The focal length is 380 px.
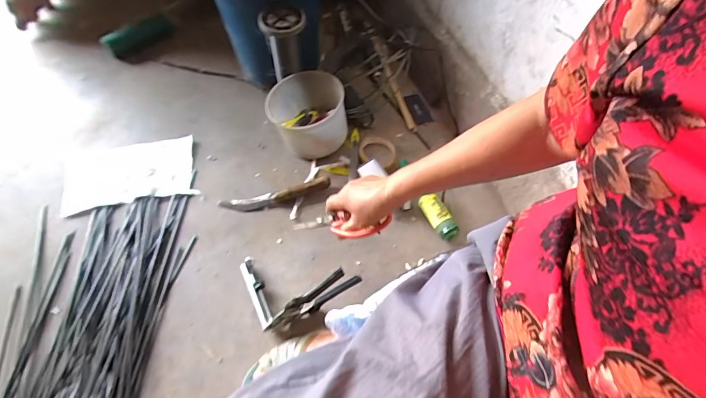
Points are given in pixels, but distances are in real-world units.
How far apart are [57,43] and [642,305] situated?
4.524 feet

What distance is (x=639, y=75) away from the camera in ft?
0.61

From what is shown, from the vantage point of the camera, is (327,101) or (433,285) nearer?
(433,285)

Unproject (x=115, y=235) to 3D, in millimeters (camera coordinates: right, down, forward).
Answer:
(-463, 72, 746)

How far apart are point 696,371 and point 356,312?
366mm

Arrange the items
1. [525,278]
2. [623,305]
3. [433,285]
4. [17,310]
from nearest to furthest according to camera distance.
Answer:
[623,305] → [525,278] → [433,285] → [17,310]

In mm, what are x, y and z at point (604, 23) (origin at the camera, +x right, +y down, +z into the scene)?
(170, -118, 258)

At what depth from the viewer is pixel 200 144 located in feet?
2.90

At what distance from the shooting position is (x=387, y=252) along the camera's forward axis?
0.72 m

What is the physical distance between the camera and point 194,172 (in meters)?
0.83

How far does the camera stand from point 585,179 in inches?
8.04

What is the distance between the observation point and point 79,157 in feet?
2.59

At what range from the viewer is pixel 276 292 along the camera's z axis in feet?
2.25

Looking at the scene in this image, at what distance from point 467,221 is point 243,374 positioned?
0.48 m

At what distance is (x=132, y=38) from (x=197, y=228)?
59.5cm

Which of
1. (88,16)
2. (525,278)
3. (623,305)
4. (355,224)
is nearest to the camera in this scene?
(623,305)

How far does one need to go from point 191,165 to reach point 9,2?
0.74m

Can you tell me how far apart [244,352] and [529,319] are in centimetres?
50.5

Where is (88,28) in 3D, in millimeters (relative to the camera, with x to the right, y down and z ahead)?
(-791, -510, 1143)

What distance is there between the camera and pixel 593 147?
19.7 cm

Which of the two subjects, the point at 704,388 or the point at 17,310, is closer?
the point at 704,388

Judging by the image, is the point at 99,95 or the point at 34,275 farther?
the point at 99,95

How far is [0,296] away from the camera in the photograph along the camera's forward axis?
0.69 m
